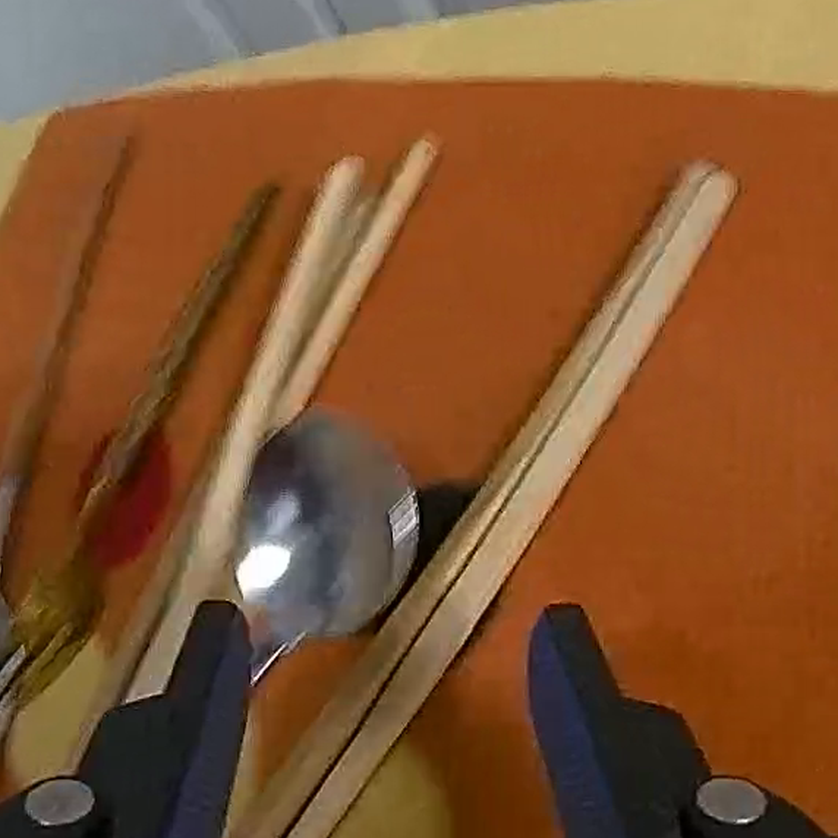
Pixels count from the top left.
Find the true width of the steel spoon at (325, 522).
=> The steel spoon at (325, 522) measures 0.034 meters across.
